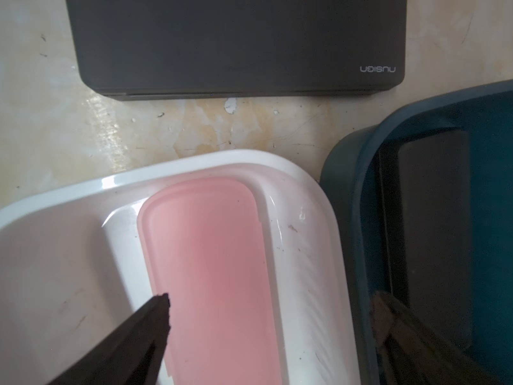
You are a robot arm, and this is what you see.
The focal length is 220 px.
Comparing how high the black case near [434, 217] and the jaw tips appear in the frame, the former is higher.
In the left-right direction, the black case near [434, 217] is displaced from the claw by 0.129 m right.
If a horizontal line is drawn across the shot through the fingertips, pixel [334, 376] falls below it.
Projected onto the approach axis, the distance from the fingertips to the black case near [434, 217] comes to 0.080 m.
